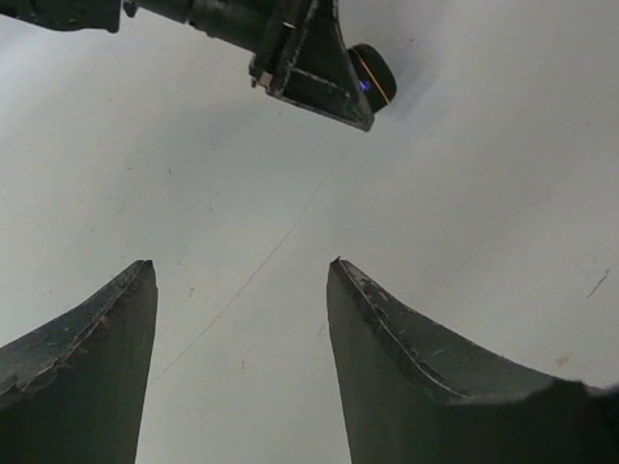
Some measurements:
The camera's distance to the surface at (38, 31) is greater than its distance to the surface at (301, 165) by 7.9 cm.
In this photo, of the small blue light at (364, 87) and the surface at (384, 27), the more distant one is the surface at (384, 27).
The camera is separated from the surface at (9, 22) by 54.8 cm.
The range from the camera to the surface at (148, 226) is 45.9 cm.
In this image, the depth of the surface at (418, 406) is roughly 7.6 cm.
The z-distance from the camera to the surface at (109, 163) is 48.2 cm.
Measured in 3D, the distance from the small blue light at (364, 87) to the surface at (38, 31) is 35.5 cm.
